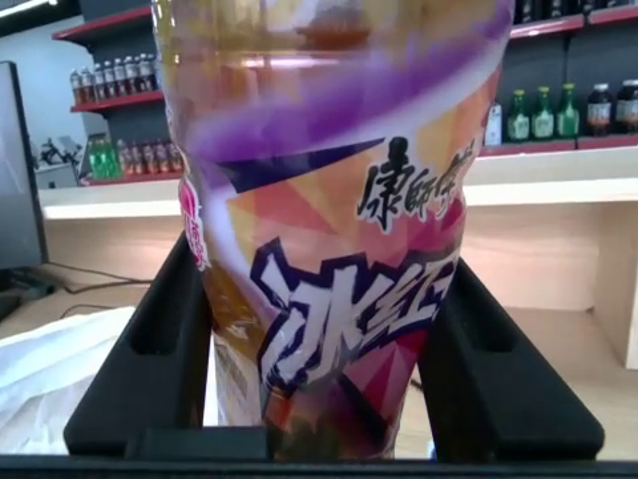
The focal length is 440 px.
The bottle at x=326, y=228 appears at a camera distance of 6.8 cm.
The photo places the spot at x=168, y=437 at a depth of 6.1 cm.
The z-distance from the camera to the spot at x=20, y=149 is 56.6 cm.
Of the spot at x=562, y=131 and the spot at x=569, y=316, the camera is closer to the spot at x=569, y=316.
The real-world distance between the spot at x=60, y=212 and the bottle at x=326, y=228 is approximately 62.9 cm.
